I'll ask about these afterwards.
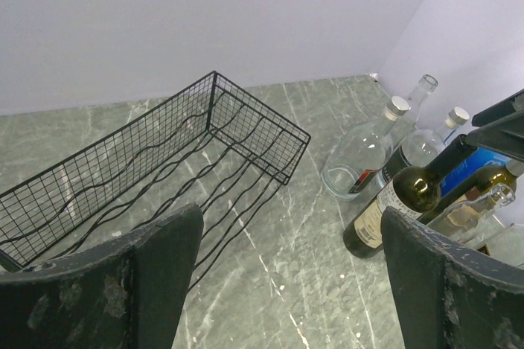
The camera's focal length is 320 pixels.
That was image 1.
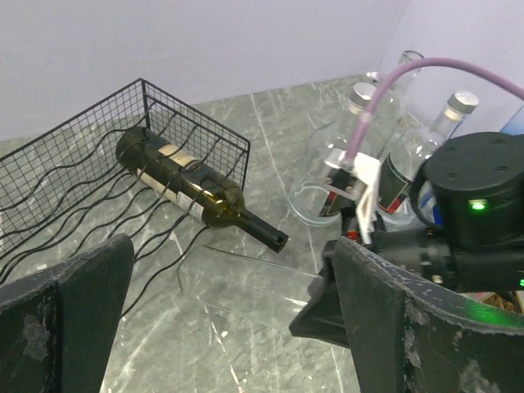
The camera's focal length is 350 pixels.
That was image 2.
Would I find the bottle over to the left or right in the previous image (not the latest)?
right
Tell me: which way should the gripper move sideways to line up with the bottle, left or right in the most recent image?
left
